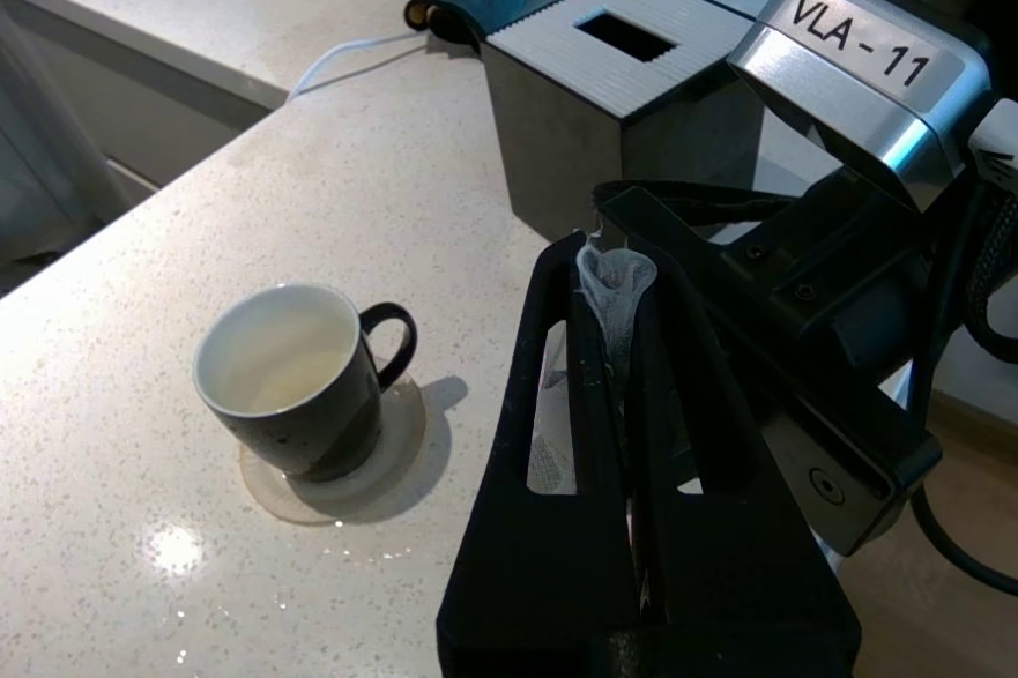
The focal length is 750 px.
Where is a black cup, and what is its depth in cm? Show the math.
Position in the image: (291, 385)
Opposite edges: (207, 334), (379, 405)
Apparent span = sqrt((379 - 207)^2 + (405 - 334)^2) = 186 px
Real span: about 10.0 cm
Distance from the camera = focal length * real span / apparent span = 750 * 10.0 / 186 = 40.3 cm
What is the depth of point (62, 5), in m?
0.870
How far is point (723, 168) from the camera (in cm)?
49.3
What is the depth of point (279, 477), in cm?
45.3
